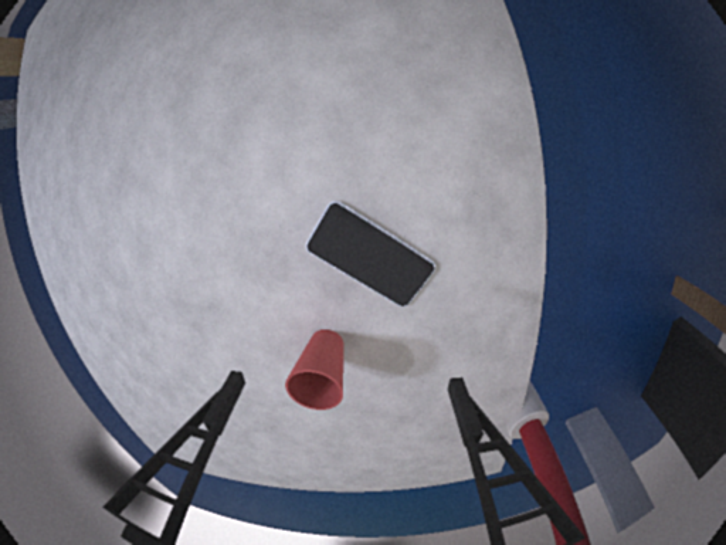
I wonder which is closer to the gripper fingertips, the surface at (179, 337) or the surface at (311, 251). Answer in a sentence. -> The surface at (311, 251) — that one's closer.
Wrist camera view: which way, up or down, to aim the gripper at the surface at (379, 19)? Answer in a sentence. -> It's up.
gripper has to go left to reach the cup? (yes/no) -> yes
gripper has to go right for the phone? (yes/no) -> yes
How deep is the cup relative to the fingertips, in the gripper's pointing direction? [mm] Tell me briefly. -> Still 140 mm.
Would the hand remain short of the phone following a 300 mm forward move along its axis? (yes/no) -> no
